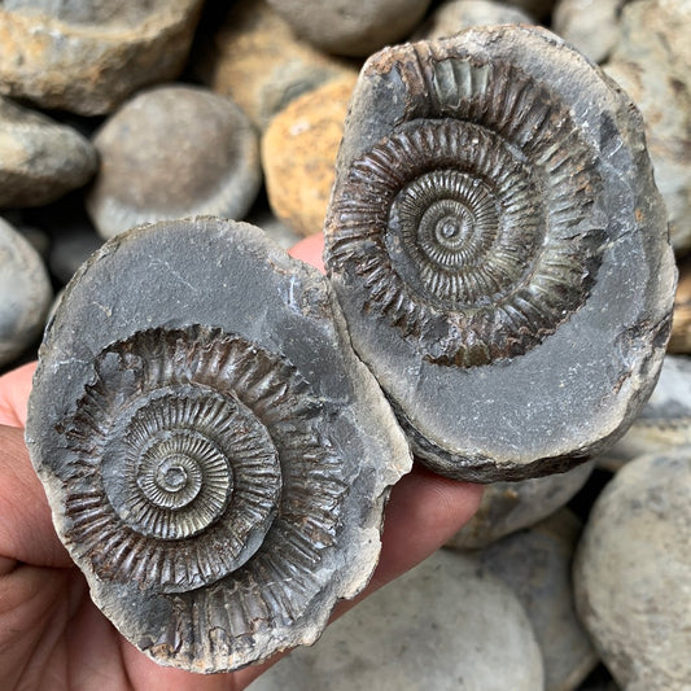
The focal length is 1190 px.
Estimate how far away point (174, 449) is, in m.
0.21
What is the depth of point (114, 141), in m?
0.31
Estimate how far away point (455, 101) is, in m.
0.23
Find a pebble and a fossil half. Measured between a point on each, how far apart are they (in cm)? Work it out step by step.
Pebble: at (423, 638), depth: about 27.4 cm
Fossil half: at (501, 252), depth: about 23.4 cm
Gap across the image: about 8.7 cm
Depth gap = 27.4 - 23.4 = 4.0 cm
Distance = sqrt(gap across the image^2 + depth gap^2) = sqrt(8.7^2 + 4.0^2) = 9.6 cm
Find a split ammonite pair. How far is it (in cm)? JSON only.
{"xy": [275, 349], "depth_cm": 21.6}
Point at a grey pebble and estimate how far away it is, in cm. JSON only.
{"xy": [174, 160], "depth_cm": 31.5}
